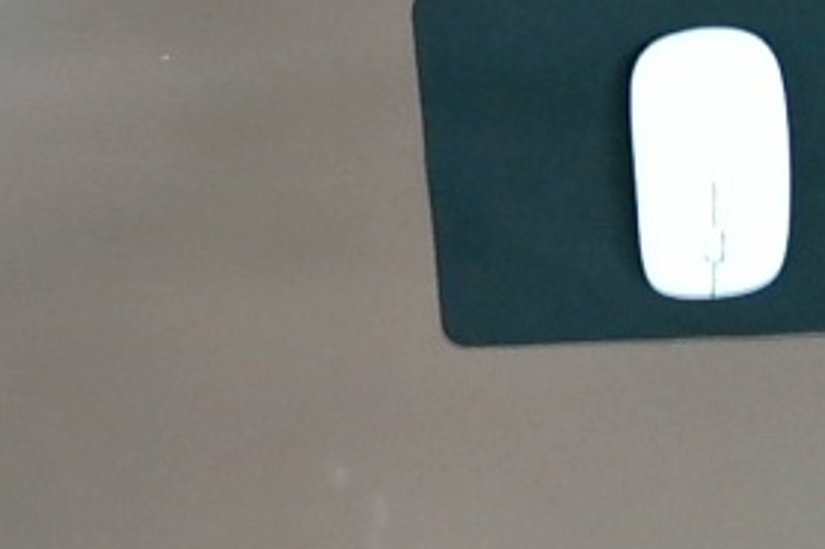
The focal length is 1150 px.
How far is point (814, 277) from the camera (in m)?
0.477
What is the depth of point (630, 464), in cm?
52.0
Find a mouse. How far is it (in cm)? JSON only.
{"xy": [704, 87], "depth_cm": 45.6}
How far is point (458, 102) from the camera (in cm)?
48.0
